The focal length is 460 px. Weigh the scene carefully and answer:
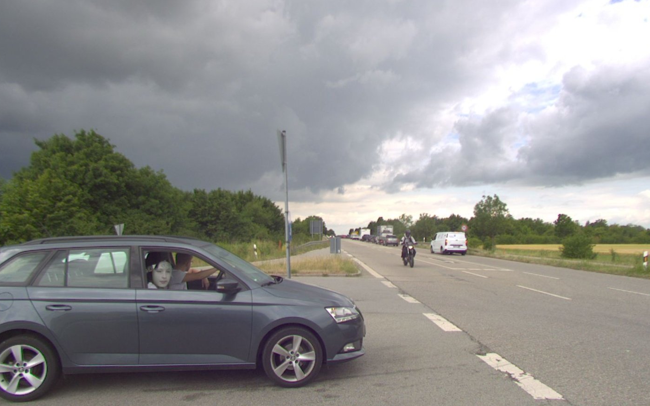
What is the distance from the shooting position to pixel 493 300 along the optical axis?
35.2ft

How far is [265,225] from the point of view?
48.2 m

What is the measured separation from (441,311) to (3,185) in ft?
106

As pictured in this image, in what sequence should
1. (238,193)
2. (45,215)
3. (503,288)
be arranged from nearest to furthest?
1. (503,288)
2. (45,215)
3. (238,193)

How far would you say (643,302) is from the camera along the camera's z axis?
10.7 metres

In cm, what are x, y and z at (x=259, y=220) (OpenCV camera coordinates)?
(-675, 183, 4825)

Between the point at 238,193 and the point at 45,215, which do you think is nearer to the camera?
the point at 45,215

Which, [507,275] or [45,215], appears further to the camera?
[45,215]

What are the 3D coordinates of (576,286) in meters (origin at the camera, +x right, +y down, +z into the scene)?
(7.87, 2.56, 14.31)

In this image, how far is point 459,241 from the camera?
37.1m

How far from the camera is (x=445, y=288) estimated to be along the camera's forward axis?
42.6 feet

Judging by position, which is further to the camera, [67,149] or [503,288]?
[67,149]

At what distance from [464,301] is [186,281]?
7.13 m

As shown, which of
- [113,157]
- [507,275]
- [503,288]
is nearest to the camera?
[503,288]

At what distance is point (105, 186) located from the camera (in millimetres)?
34314

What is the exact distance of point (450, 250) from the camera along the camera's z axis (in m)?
36.9

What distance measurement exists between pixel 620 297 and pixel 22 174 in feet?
129

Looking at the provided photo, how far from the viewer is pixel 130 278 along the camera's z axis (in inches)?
170

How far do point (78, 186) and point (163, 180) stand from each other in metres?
7.11

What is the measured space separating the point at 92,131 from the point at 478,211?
4035 centimetres

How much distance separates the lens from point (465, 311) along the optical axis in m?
8.99

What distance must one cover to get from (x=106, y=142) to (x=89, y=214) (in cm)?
680

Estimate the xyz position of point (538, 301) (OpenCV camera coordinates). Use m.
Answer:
(4.92, 2.22, 10.52)
